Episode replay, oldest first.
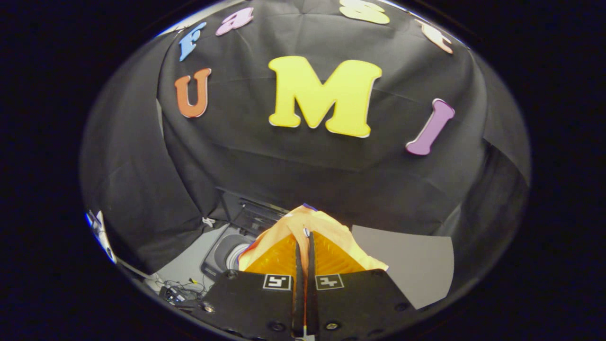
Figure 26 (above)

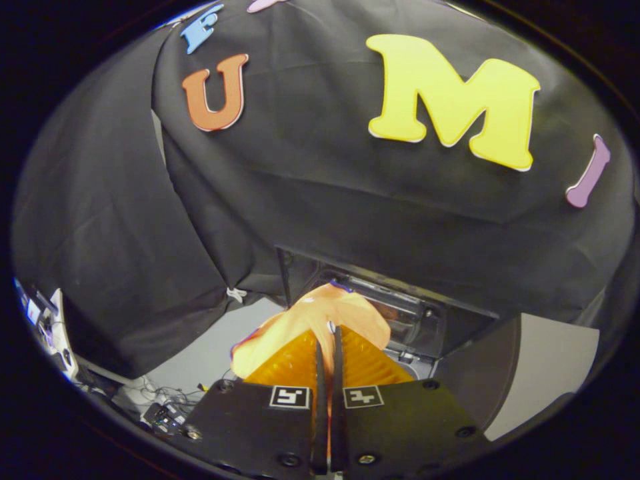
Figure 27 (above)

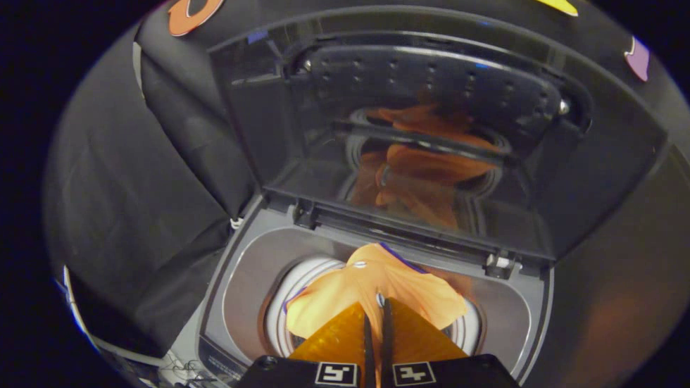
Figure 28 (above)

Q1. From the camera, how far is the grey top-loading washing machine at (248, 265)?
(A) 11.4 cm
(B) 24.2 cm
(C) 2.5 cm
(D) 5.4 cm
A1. B

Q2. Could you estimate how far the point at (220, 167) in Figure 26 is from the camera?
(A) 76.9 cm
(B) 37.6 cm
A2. A

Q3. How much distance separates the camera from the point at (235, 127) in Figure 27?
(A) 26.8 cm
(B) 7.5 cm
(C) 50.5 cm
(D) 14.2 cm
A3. C

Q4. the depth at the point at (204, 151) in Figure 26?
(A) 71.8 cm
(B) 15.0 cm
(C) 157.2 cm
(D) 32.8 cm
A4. A

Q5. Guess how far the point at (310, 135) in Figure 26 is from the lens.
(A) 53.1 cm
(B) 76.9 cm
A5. A

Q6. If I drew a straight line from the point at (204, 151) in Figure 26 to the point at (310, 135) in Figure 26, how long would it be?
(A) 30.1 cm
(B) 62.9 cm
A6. B

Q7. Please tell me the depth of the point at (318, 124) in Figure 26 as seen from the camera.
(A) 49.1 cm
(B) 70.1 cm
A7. A

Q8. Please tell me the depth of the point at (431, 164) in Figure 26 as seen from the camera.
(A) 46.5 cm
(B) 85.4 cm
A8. A

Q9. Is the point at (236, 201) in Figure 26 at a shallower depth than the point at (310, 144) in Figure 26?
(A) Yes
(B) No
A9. A

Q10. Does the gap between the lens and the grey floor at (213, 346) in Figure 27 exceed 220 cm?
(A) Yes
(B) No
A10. B

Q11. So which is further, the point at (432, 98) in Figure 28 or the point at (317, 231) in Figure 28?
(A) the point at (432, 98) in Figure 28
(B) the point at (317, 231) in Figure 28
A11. B

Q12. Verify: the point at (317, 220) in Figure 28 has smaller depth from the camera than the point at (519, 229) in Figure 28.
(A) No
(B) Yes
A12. A

